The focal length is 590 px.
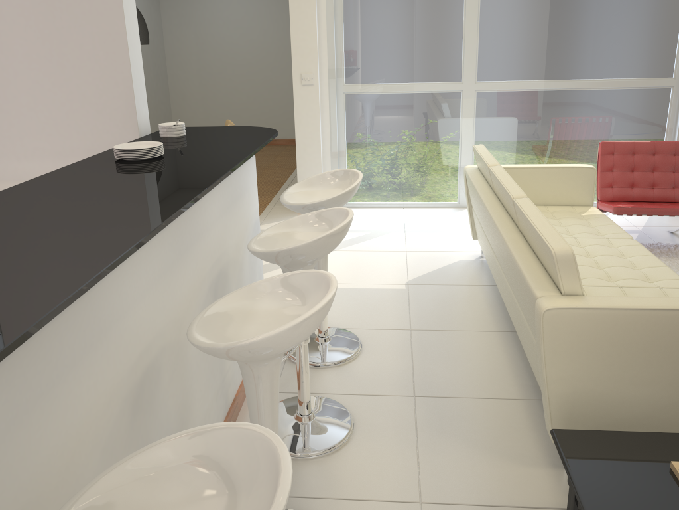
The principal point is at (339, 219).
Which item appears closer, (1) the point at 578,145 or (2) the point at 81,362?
(2) the point at 81,362

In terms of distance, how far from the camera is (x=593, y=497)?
5.49ft

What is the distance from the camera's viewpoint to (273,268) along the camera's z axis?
15.1 feet

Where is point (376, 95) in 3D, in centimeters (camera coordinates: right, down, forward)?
(37, -125, 587)

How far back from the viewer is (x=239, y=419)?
275 cm

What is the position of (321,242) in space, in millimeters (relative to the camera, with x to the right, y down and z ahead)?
(-69, 82, 2216)

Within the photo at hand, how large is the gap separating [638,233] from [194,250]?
435 cm

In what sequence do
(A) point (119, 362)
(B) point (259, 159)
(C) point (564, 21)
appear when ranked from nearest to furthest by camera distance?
(A) point (119, 362)
(C) point (564, 21)
(B) point (259, 159)

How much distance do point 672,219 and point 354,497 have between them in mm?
4628

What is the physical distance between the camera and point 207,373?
2362 millimetres

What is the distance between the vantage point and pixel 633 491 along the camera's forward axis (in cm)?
169

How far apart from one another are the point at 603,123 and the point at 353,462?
15.1 feet

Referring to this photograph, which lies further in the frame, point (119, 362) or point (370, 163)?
point (370, 163)

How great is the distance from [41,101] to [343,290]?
2.22 metres

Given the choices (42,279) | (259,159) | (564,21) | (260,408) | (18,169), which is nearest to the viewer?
(42,279)

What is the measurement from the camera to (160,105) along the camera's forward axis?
9726mm

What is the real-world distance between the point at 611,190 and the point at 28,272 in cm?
477

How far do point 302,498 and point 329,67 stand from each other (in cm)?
435

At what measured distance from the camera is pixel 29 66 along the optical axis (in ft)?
10.2

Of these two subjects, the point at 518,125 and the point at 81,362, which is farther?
the point at 518,125

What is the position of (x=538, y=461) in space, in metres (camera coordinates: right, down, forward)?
(0.82, 1.00, 2.43)

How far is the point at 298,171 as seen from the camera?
6.01 meters

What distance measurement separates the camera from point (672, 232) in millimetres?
5169
